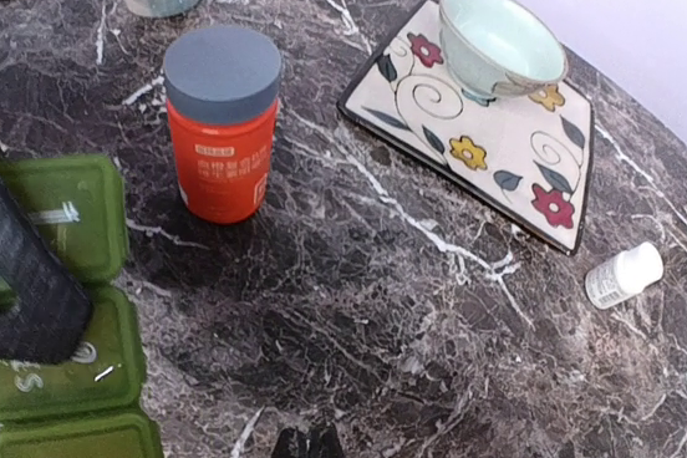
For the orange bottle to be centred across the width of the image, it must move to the right.
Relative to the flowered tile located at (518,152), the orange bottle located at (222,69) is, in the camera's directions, 20.8cm to the left, 0.4cm up and 14.8cm back.
